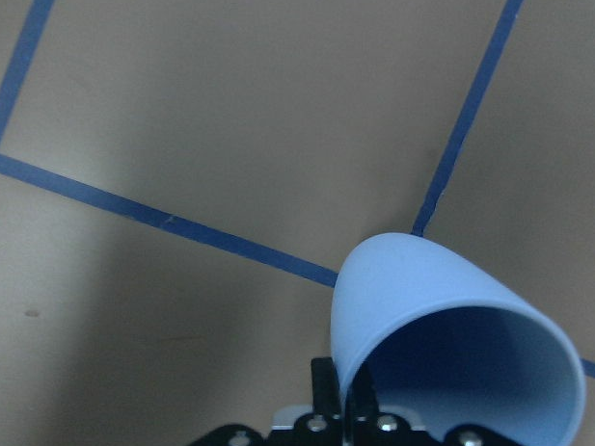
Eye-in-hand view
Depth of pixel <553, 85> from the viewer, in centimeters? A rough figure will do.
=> 28
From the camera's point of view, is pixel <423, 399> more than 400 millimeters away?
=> no
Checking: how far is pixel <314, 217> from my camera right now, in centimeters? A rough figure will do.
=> 26
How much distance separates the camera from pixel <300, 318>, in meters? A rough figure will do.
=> 0.27
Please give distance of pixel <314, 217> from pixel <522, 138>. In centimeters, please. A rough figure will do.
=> 14
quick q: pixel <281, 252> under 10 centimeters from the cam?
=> no
